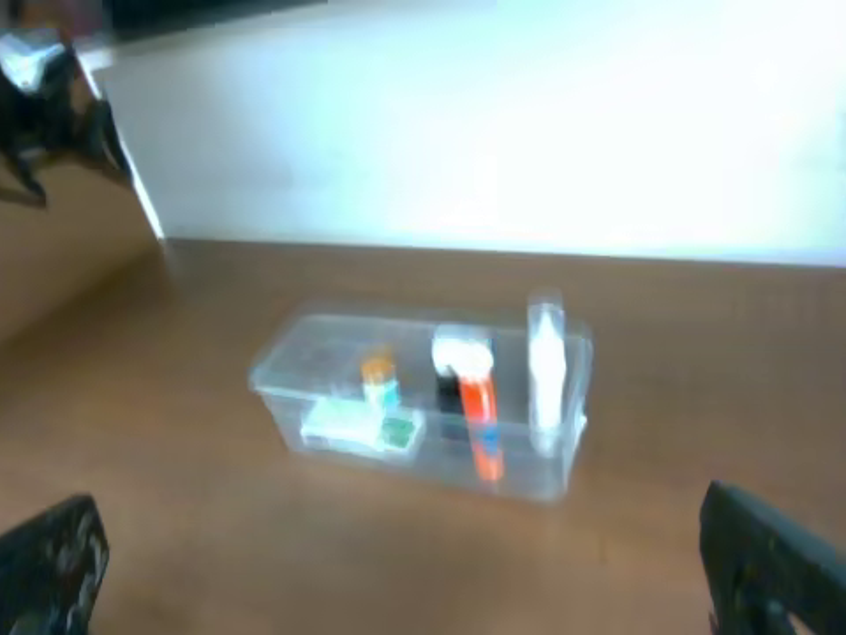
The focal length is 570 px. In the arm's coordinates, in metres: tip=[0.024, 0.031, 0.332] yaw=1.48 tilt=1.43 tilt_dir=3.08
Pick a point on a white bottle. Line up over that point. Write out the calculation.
White bottle: at (547, 311)
Where the gripper would land: below the image
Gap right in the image ≈ 0.104 m
Gap up in the image ≈ 0.357 m
Image right, in the arm's axes = (cos(yaw), sin(yaw)) = (cos(1.48), sin(1.48)) = (0.091, 0.996)
Image up, in the arm's axes = (-sin(yaw), cos(yaw)) = (-0.996, 0.091)
Move = gap right × image right + gap up × image up = 0.104 × (0.091, 0.996) + 0.357 × (-0.996, 0.091) = (-0.346, 0.136) m
New position = tip + move = (0.024, 0.031) + (-0.346, 0.136) = (-0.322, 0.167) m
Length of the move = √((-0.346)² + 0.136²) = 0.372 m
Lined up to begin with (within 0.02 m)? 0.372 ≥ 0.02, so no
